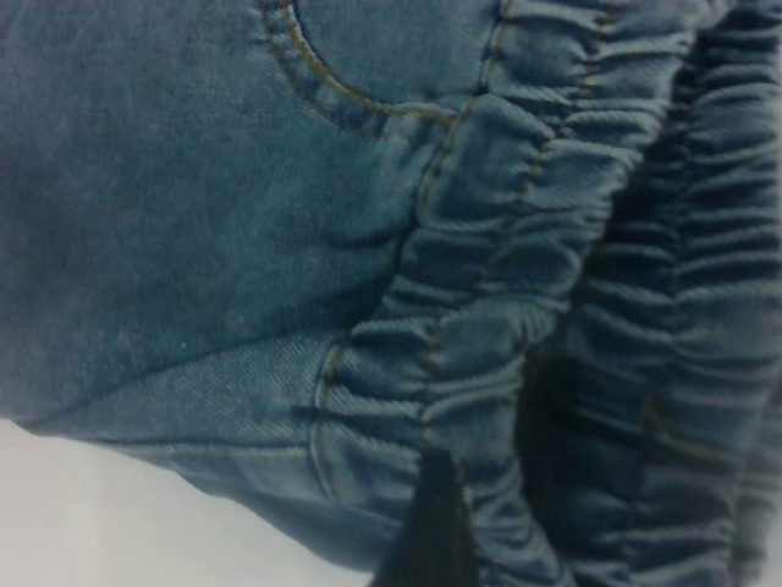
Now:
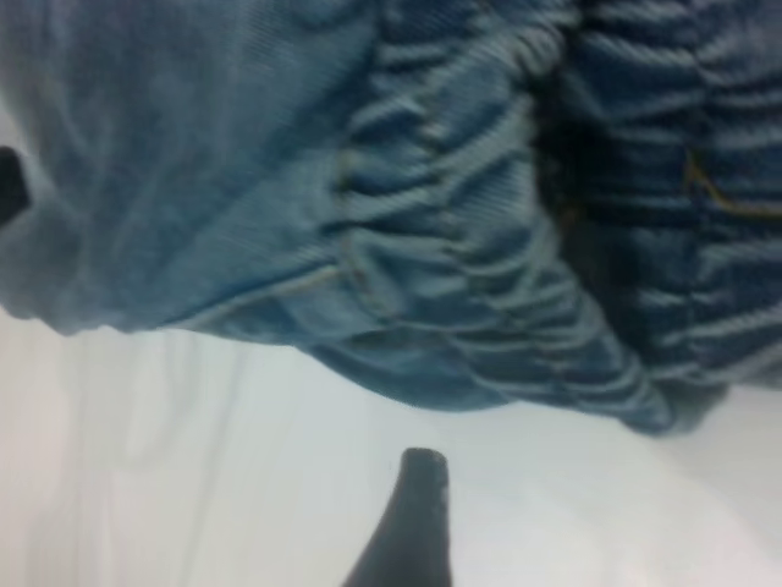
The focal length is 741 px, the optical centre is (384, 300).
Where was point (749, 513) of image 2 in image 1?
out of view
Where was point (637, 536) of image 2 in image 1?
out of view
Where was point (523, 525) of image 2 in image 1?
out of view
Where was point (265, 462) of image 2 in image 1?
out of view
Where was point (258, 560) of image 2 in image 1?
out of view
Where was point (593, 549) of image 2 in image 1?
out of view
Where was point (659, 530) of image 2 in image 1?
out of view
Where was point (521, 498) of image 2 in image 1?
out of view
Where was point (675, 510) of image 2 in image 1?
out of view
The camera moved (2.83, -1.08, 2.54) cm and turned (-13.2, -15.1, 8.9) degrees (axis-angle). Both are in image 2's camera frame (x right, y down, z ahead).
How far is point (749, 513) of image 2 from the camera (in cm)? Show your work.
In image 1: out of view, so can't triangulate
Depth ≈ 15.1 cm
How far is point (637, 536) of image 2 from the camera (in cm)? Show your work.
In image 1: out of view, so can't triangulate
Depth ≈ 17.0 cm
